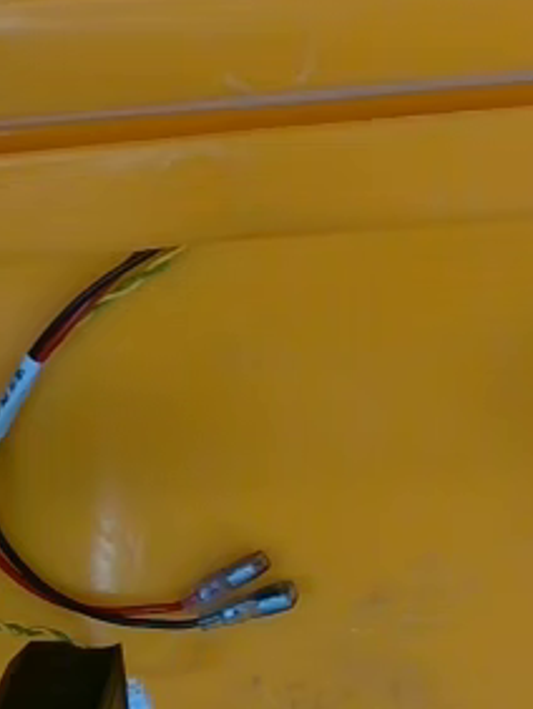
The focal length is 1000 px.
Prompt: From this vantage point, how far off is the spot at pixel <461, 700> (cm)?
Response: around 25.1 centimeters

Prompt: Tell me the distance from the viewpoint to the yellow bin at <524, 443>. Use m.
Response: around 0.216 meters

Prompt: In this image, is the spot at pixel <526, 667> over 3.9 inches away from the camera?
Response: yes

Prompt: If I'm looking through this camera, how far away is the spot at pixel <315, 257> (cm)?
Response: around 20.0 centimeters

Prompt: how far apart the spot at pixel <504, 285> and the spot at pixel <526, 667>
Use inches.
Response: around 3.9 inches

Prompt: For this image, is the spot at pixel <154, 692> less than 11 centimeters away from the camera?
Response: no

